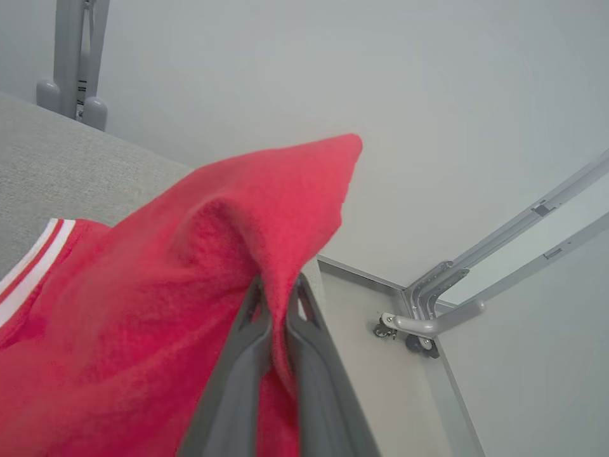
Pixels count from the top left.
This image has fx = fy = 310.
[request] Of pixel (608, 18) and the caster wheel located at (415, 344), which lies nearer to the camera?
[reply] pixel (608, 18)
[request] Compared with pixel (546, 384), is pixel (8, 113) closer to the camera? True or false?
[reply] true
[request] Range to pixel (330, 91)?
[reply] 57.8cm
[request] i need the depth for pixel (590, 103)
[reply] 62.7cm
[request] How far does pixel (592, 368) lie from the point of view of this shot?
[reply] 52.6cm
